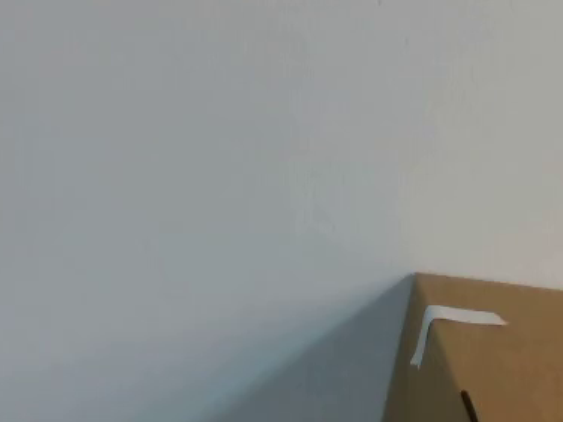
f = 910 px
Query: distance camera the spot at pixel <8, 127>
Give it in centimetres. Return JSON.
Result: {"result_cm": 43}
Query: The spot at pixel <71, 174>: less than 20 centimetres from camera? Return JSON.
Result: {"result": false}
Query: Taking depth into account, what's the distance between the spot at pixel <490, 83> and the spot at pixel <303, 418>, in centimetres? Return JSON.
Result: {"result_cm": 21}
